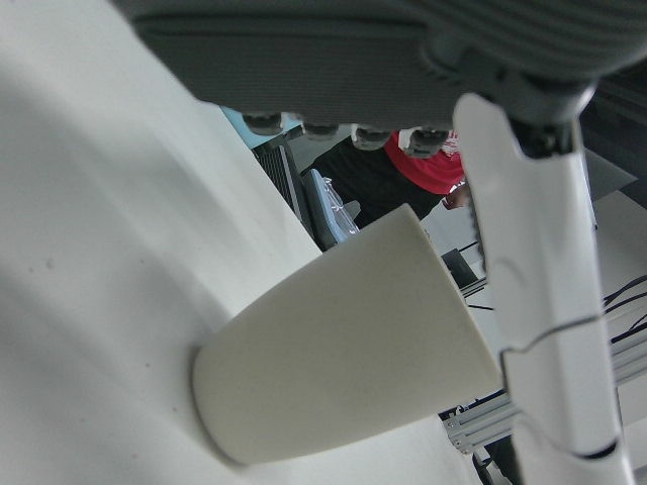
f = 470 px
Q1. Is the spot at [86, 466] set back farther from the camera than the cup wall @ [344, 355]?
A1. No.

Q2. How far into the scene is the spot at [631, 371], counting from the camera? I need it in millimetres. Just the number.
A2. 685

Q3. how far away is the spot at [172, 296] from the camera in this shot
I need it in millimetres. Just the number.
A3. 204

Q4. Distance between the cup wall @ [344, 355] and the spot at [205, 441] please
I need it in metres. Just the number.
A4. 0.067

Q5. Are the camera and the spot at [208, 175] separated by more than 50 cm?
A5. No.

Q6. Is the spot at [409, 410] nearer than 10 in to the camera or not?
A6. Yes.

